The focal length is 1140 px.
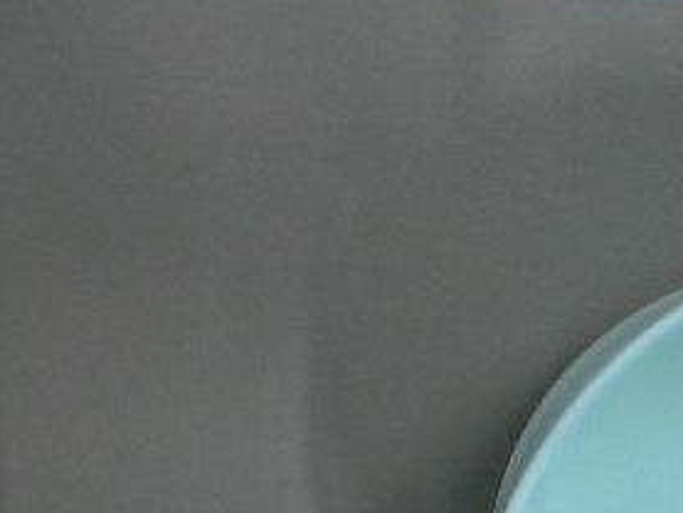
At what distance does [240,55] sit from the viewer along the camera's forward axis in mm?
189

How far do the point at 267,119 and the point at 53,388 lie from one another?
58 millimetres

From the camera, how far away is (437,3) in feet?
0.621

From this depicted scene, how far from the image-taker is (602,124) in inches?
7.61

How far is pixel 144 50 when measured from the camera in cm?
18.8

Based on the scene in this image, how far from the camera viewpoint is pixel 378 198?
0.193m

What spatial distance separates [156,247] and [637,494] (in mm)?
90

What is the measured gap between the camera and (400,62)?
0.190 meters

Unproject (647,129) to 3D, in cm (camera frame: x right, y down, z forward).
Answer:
(5.2, -2.2, 19.4)

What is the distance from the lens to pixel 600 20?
7.52 inches

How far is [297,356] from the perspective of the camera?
0.196 m

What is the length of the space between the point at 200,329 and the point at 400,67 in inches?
2.18

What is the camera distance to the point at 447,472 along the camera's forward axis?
20.0 centimetres

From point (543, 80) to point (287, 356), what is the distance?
0.209 feet

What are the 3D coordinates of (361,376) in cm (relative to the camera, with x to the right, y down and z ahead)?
(0.3, 2.0, 19.7)

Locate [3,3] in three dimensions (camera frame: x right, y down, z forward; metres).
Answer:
(-0.056, -0.042, 0.186)

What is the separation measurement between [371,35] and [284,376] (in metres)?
0.059
